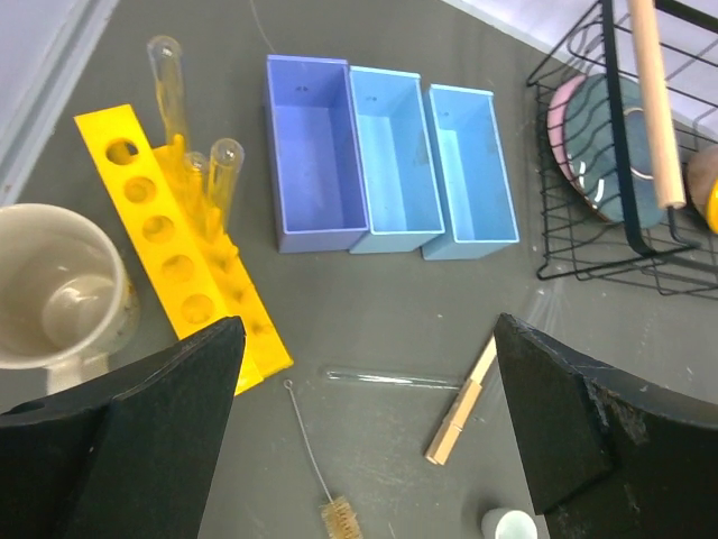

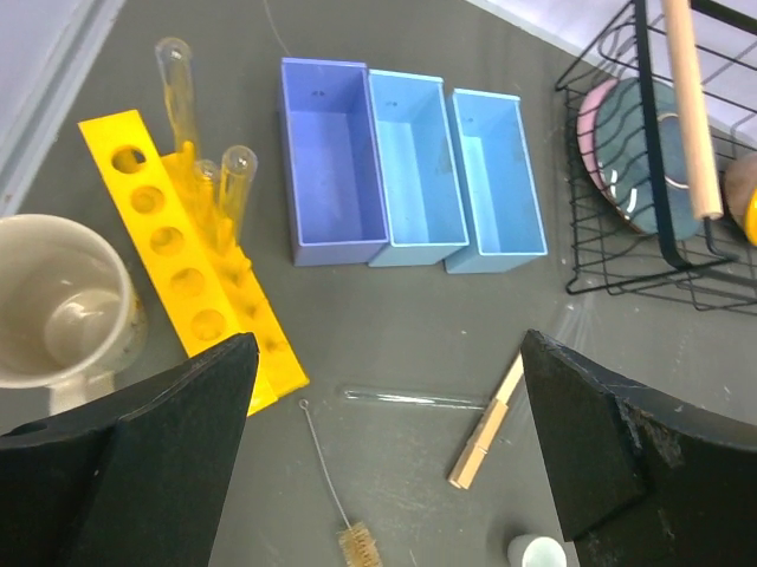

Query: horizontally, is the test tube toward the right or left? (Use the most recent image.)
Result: left
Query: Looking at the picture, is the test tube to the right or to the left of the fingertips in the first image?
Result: left
